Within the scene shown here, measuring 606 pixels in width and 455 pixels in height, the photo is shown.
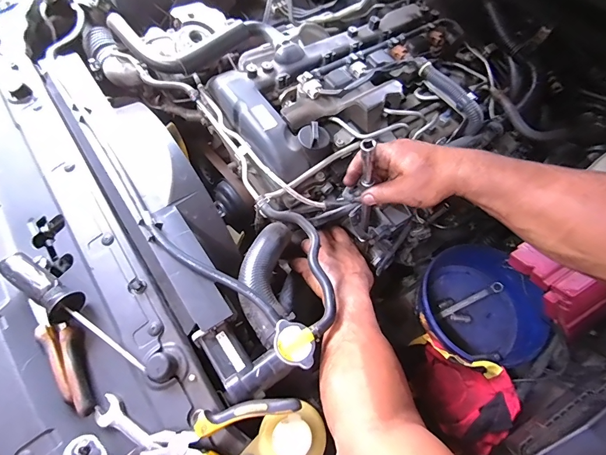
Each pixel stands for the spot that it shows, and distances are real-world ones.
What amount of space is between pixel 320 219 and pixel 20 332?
0.413 metres

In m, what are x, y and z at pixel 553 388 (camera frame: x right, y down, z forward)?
(0.370, 0.237, 0.536)

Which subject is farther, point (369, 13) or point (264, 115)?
point (369, 13)

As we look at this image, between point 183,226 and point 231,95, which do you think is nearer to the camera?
point 183,226

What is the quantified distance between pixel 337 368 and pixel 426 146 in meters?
0.261

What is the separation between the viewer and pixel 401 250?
0.656m

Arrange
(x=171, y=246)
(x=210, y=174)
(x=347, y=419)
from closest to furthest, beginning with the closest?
(x=347, y=419)
(x=171, y=246)
(x=210, y=174)

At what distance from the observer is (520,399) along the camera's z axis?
0.506 m

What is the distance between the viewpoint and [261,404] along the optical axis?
381mm

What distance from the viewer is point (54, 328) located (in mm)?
458

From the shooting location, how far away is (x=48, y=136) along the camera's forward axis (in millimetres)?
576

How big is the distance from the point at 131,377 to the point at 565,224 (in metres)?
0.501

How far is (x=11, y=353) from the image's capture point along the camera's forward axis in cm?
44.0

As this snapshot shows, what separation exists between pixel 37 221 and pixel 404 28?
0.713 meters

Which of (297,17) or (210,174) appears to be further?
(297,17)

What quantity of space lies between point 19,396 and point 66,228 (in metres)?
0.216

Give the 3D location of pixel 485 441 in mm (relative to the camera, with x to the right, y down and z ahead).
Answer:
(253, 296, 503)

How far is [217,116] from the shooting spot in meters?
0.599

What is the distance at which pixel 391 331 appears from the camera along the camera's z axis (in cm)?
63.4

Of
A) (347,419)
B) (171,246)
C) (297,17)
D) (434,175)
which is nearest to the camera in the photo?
(347,419)

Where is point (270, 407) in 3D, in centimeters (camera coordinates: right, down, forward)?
(-3.4, 18.7, 37.7)

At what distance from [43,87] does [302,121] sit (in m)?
0.459

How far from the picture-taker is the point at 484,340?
626 mm
